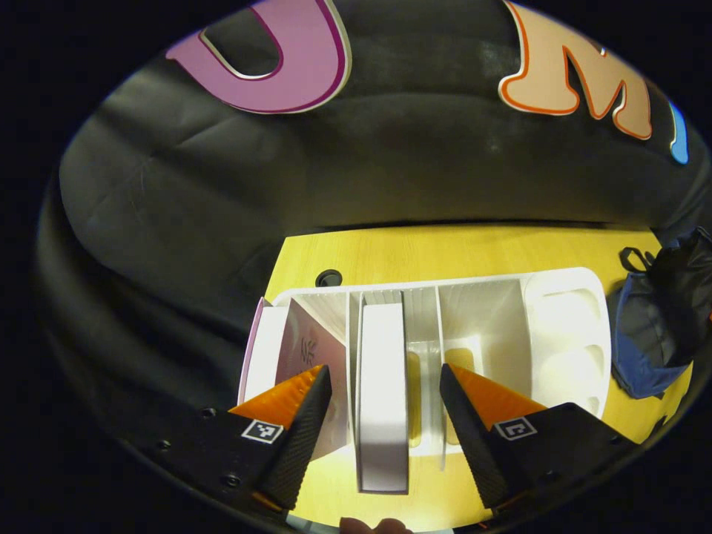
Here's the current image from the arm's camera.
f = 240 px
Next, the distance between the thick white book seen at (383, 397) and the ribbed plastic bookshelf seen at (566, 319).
196 mm
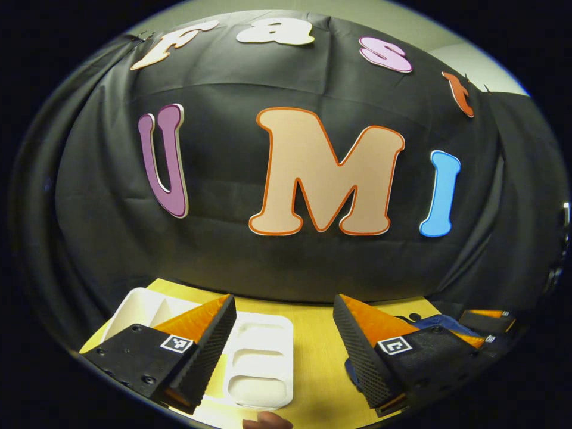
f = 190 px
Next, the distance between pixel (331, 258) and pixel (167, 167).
414 mm
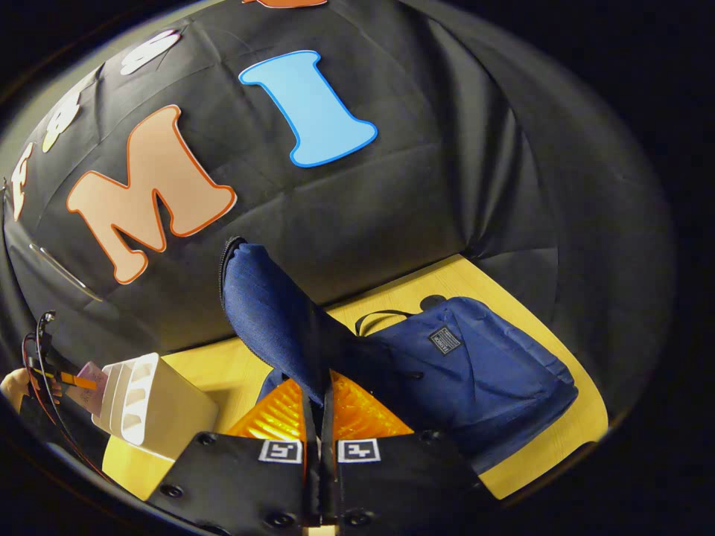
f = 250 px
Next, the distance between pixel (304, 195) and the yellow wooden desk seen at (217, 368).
568 mm
